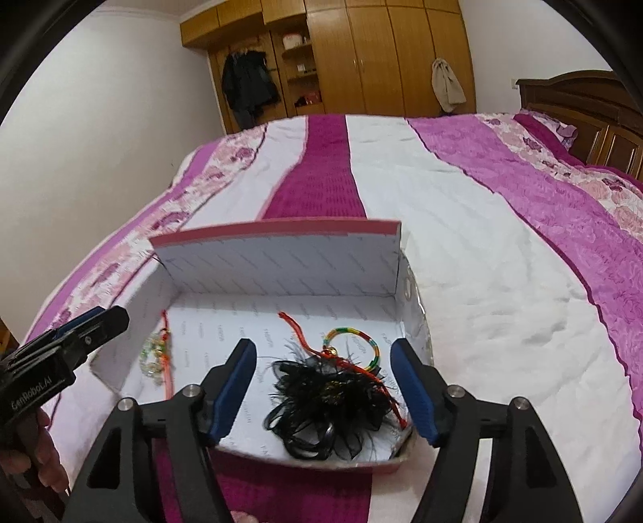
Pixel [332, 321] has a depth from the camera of 21.4 cm.
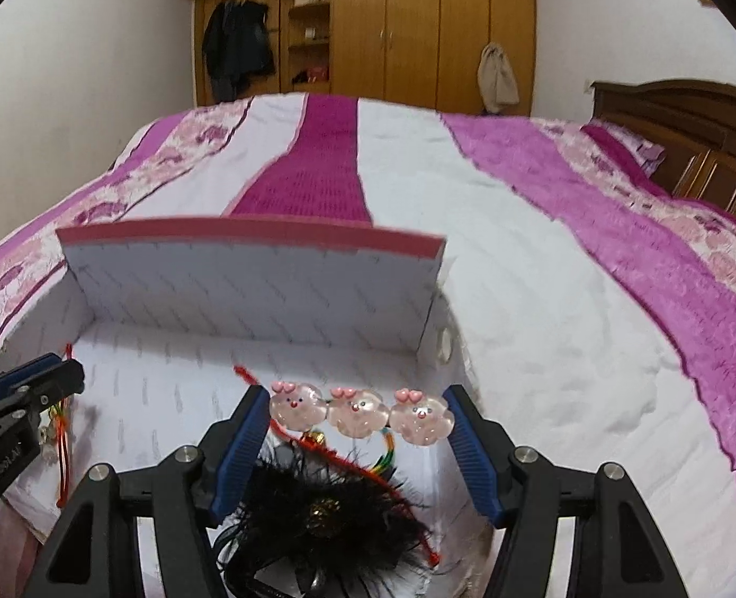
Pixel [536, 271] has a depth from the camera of 27.7 cm.
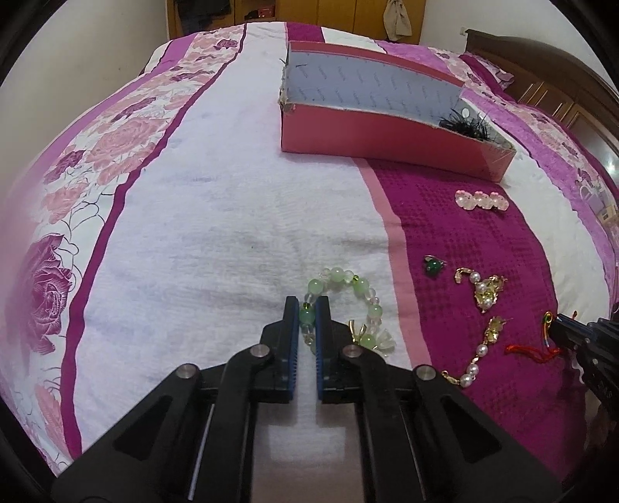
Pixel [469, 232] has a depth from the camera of 14.8 cm.
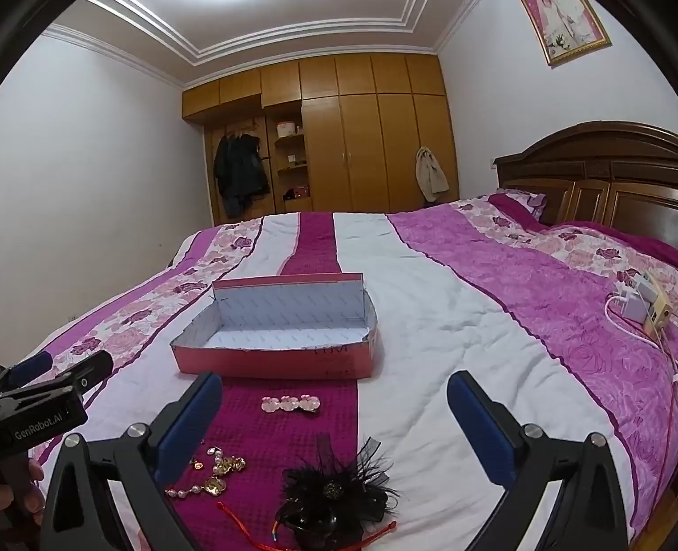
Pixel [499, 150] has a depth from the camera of 174.3 cm.
